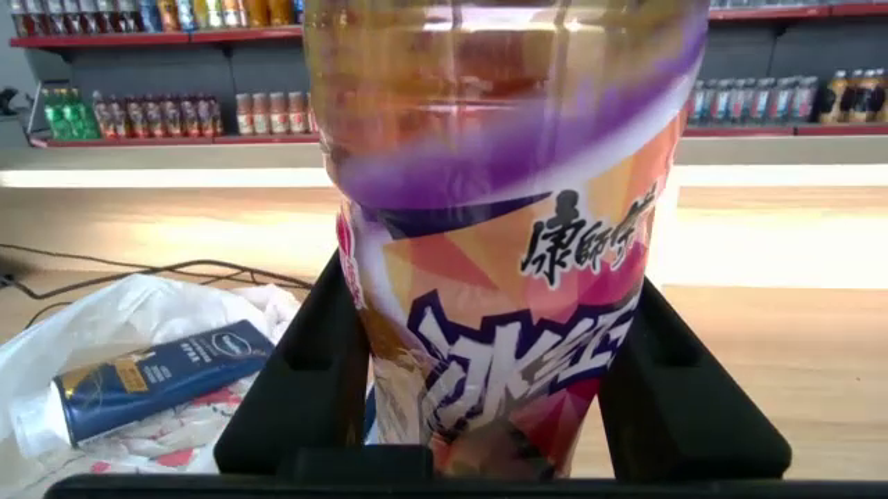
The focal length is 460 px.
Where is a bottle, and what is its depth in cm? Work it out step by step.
Location: (834, 94)
Edges: (827, 123), (840, 69)
Span in the image = √((840 - 827)² + (123 - 69)²) = 56 px
Actual span ≈ 18.4 cm
Distance = focal length × actual span / span in the image = 460 × 18.4 / 56 = 151.1 cm
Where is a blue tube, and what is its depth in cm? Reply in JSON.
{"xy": [125, 388], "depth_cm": 37.5}
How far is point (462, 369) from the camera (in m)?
0.080
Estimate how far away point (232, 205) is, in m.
0.603
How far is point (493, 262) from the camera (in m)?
0.068
